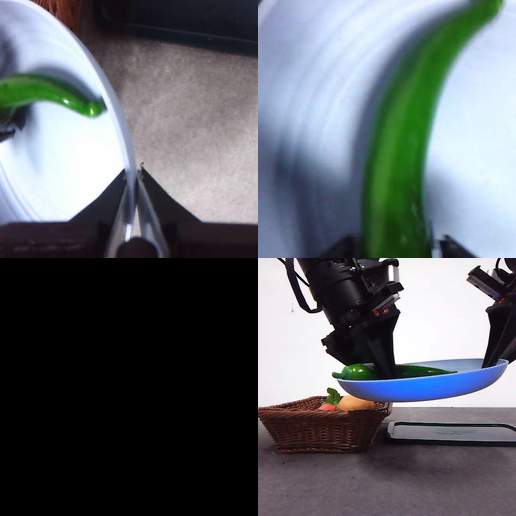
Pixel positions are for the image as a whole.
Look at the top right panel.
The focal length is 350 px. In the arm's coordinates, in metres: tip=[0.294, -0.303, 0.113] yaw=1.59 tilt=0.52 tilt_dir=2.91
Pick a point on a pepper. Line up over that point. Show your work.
Pepper: at (399, 215)
Going straight down, the gripper lands at: (396, 247)
Error right in the image ~ -0.001 m
Error up in the image ~ 0.011 m
Image right, in the arm's axes = (cos(yaw), sin(yaw)) = (cos(1.59), sin(1.59)) = (-0.019, 1.000)
Image up, in the arm's axes = (-sin(yaw), cos(yaw)) = (-1.000, -0.019)
Move = error right * image right + error up * image up = -0.001 * (-0.019, 1.000) + 0.011 * (-1.000, -0.019) = (-0.011, -0.001) m
New position = tip + move = (0.294, -0.303) + (-0.011, -0.001) = (0.283, -0.304) m
Distance to move = sqrt((-0.011)**2 + (-0.001)**2) = 0.011 m
Lined up before moving (within 0.02 m)? 0.011 < 0.02, so yes
